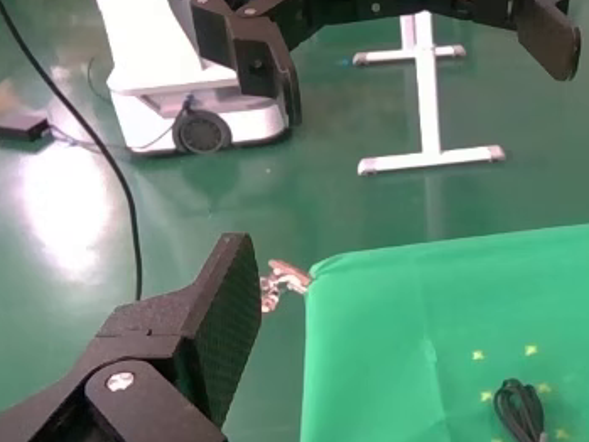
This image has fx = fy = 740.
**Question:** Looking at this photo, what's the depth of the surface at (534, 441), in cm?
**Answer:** Approximately 67 cm.

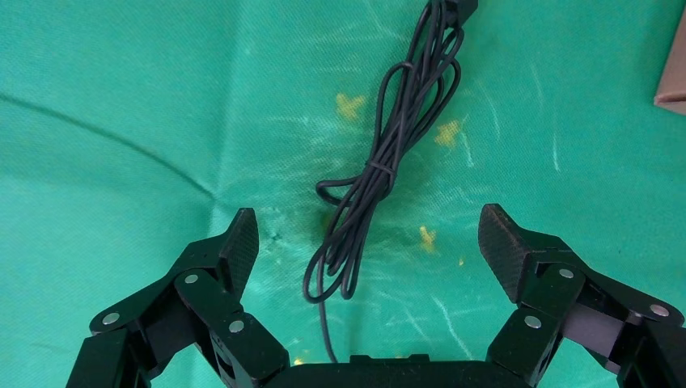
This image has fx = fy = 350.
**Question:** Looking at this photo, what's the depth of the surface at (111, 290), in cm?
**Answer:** Approximately 17 cm.

